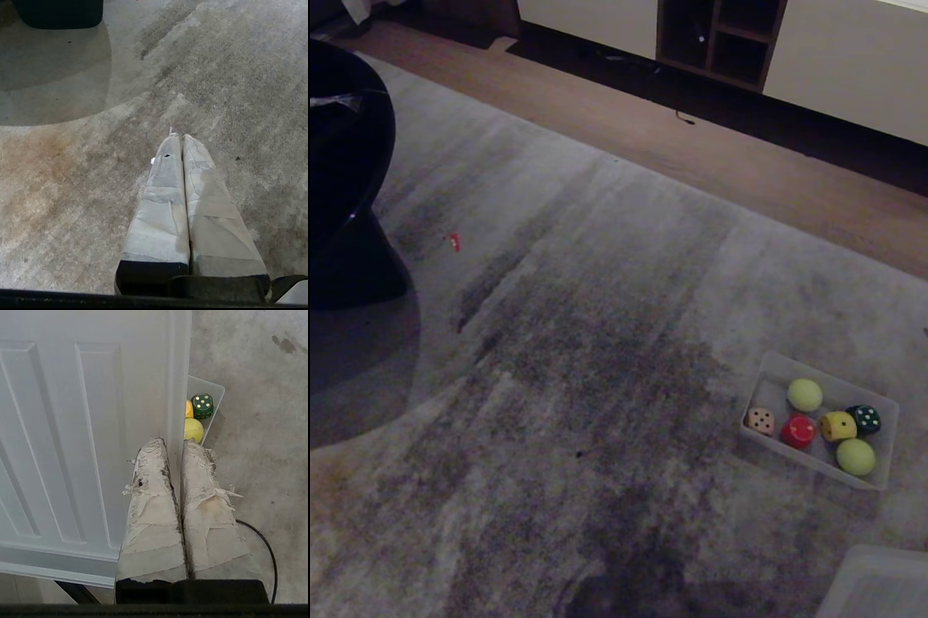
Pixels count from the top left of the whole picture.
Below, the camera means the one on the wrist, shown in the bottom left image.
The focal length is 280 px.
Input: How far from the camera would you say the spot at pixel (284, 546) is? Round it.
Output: About 23 in
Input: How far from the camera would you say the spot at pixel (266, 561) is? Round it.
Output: About 23 in
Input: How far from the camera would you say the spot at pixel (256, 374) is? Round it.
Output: About 29 in
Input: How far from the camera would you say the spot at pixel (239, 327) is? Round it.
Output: About 31 in
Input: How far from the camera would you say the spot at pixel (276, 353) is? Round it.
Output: About 29 in
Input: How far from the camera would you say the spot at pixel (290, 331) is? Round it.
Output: About 30 in
